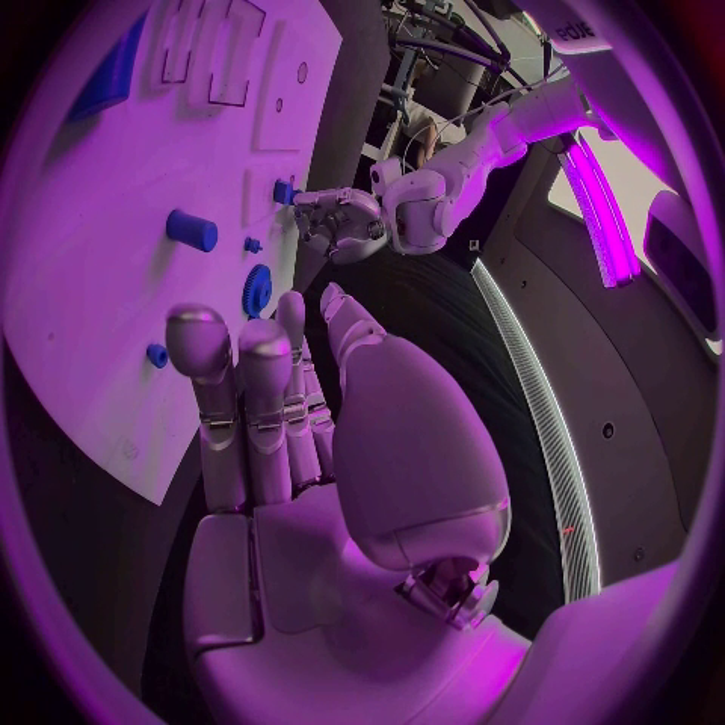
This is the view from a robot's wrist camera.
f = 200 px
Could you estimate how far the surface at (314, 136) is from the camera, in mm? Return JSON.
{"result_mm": 240}
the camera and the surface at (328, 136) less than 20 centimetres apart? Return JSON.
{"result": false}
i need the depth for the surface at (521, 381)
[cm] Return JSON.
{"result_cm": 152.1}
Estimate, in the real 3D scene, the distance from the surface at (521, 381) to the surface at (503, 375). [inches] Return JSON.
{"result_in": 12.7}
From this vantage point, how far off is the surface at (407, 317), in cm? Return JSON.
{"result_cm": 130.2}
